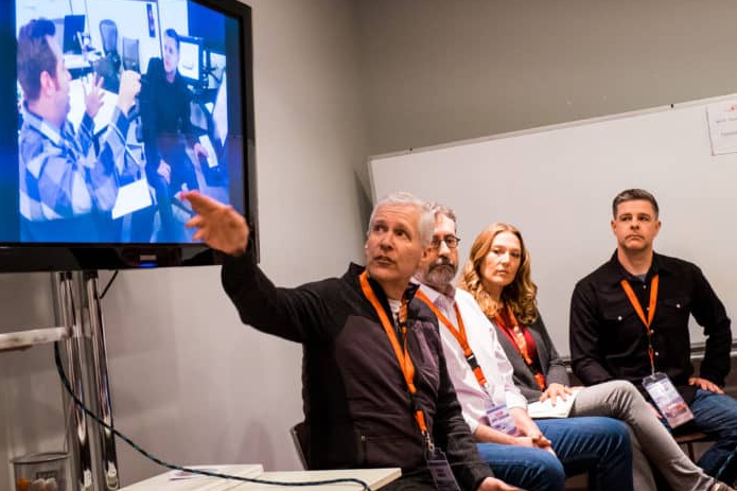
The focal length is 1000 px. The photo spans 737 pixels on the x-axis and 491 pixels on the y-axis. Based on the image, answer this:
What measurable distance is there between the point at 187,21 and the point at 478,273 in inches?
76.9

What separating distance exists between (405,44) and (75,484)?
3.75 meters

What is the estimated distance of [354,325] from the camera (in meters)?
2.78

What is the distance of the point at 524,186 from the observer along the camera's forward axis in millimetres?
5080

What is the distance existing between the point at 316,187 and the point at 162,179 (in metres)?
2.26

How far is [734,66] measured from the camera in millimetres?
5052

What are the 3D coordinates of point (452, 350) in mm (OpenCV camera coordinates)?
(295, 370, 3549)

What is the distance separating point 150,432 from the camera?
3380 millimetres

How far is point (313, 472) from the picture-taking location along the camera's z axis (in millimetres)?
2511

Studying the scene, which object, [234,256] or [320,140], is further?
[320,140]

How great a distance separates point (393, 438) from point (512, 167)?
2.63 metres

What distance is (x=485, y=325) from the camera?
3817 millimetres

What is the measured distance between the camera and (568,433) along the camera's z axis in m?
3.65

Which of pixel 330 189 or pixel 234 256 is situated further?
pixel 330 189

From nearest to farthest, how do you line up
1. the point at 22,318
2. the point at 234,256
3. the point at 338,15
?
1. the point at 234,256
2. the point at 22,318
3. the point at 338,15

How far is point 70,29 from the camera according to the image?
240 centimetres

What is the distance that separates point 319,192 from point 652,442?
78.3 inches

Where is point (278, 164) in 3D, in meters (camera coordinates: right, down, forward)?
(-0.41, -0.36, 4.50)

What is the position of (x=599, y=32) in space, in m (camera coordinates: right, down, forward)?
(1.22, -1.13, 5.31)

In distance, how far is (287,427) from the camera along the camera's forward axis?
4.39 m

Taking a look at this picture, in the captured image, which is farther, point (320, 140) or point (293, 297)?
point (320, 140)

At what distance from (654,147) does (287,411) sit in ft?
7.13

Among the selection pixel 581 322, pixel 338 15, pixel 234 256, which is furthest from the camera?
pixel 338 15
